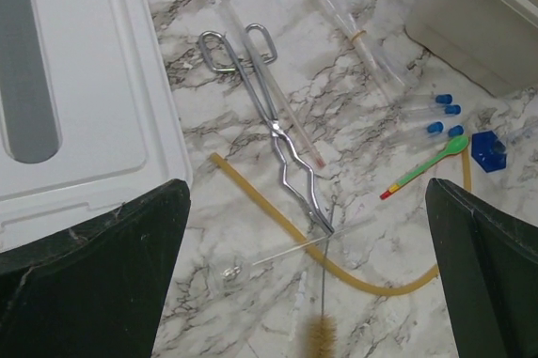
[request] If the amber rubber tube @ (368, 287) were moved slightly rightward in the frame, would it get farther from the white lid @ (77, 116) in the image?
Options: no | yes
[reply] yes
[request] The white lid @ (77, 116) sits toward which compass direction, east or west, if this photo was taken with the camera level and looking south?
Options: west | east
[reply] east
